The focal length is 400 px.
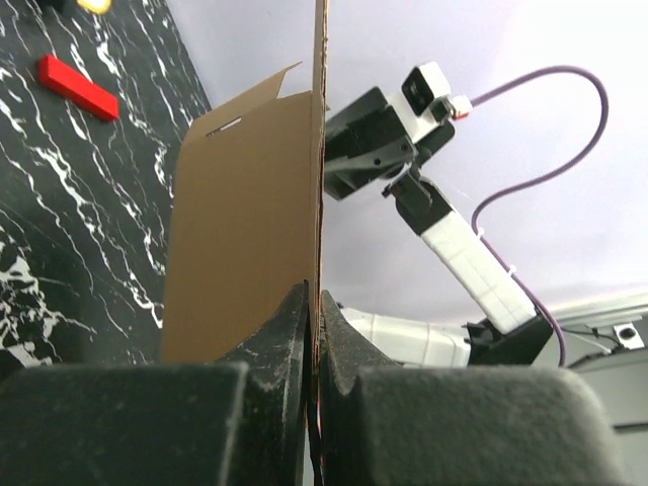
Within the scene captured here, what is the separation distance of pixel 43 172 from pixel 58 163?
0.073ft

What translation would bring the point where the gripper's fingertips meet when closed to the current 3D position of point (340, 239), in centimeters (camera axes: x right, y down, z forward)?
(5.4, -3.2, 71.9)

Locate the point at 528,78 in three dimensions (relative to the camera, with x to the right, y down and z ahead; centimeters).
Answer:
(35.8, -28.3, 66.6)

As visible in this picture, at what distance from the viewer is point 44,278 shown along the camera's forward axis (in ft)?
1.106

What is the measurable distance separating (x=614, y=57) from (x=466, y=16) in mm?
245

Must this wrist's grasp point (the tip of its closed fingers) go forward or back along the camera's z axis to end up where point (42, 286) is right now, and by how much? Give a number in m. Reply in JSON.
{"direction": "forward", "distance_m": 0.184}

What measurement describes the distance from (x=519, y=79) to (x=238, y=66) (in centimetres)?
50.1

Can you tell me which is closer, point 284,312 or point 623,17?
point 284,312

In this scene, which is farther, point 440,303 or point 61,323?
point 440,303

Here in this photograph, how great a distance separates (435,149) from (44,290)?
0.443 metres

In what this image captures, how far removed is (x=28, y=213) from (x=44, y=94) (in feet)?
0.430

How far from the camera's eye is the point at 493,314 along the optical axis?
52.5 cm

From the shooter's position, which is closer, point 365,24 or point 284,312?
point 284,312

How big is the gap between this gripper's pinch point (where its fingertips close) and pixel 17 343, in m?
0.283

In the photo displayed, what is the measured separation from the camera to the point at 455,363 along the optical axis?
0.541 meters

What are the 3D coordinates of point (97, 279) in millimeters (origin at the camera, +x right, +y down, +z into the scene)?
(-217, 34, 390)

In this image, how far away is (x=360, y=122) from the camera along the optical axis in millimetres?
432

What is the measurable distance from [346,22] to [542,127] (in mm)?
390

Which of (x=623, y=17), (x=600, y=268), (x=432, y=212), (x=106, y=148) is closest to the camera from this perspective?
(x=106, y=148)

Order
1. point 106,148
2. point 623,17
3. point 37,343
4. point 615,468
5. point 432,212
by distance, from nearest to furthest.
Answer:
point 615,468, point 37,343, point 106,148, point 432,212, point 623,17

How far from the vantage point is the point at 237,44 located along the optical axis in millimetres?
727

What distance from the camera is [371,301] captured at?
3.020ft

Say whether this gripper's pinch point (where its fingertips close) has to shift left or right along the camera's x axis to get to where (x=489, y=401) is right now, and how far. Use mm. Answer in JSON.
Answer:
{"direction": "right", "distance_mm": 16}

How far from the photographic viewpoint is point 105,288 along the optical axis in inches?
15.64

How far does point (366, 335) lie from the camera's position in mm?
569

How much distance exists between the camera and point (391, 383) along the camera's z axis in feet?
0.107

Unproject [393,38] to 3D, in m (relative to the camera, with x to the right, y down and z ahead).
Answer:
(0.133, -0.360, 0.686)
